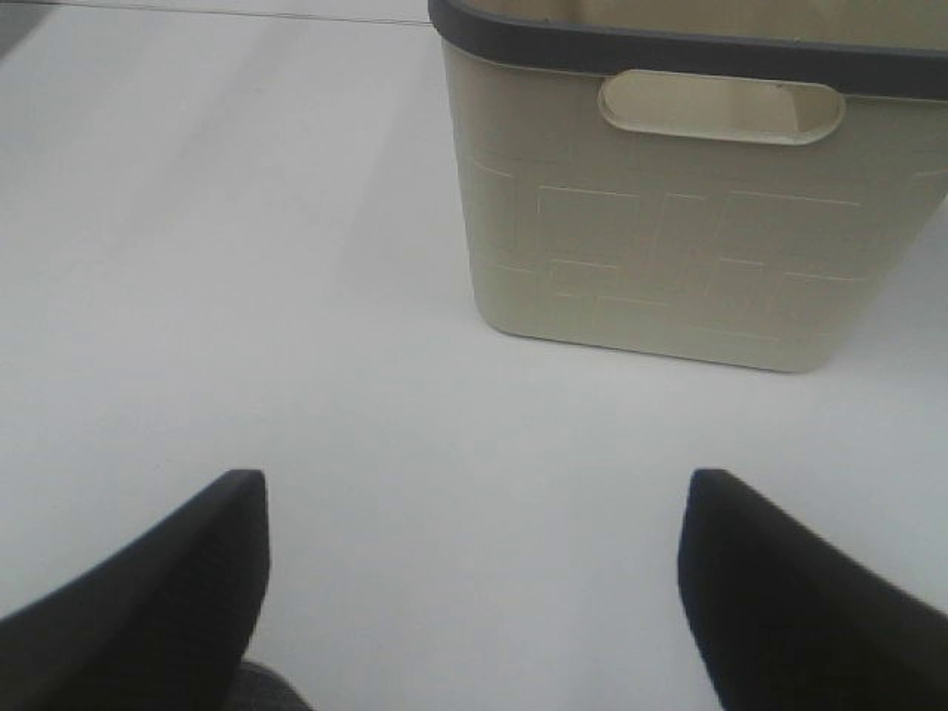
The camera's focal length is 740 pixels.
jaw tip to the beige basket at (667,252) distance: 27.0 centimetres
